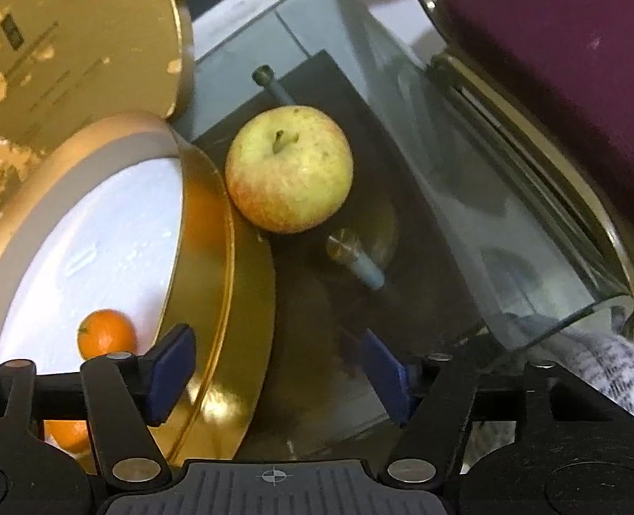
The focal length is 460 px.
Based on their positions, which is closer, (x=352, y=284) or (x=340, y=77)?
(x=352, y=284)

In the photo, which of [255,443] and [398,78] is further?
[398,78]

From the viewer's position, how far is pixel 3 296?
0.435 metres

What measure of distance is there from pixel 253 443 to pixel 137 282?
0.158 meters

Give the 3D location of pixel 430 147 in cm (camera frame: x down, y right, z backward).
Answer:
(-7.7, 8.1, -31.9)

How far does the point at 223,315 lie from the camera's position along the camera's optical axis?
0.240 metres

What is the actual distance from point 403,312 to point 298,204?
0.085 metres

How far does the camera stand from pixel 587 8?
265mm

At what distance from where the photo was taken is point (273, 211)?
10.32 inches

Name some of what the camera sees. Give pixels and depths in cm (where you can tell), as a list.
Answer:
- glass bench [488, 236]
- apple [290, 168]: 25.2 cm

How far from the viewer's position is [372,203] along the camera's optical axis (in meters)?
0.314

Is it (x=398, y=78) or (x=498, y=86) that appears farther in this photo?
(x=398, y=78)

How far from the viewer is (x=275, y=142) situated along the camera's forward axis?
10.22 inches

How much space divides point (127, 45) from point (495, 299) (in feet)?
1.323

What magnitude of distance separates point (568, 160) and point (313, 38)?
307 millimetres

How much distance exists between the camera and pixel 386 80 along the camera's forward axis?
37.7 centimetres

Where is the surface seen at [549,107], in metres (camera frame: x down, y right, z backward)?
(-0.097, 0.157, -0.273)

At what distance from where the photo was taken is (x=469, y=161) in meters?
0.299
